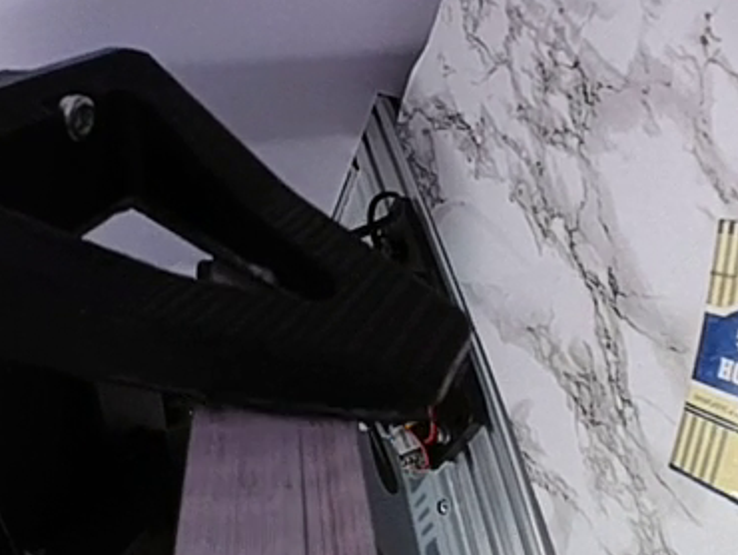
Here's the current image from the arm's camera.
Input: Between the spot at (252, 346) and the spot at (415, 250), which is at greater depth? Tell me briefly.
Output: The spot at (415, 250) is more distant.
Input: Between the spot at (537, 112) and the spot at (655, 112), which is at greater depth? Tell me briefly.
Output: The spot at (537, 112) is more distant.
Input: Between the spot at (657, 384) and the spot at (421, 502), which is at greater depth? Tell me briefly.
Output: The spot at (421, 502) is more distant.
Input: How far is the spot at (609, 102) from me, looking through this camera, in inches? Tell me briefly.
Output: Close to 12.2 inches.
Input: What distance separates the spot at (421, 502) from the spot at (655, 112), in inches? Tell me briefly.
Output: The distance is about 11.4 inches.
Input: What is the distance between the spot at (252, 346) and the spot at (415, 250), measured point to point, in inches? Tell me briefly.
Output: I get 16.2 inches.
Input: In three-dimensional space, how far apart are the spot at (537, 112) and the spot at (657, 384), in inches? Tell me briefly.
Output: Looks like 6.6 inches.
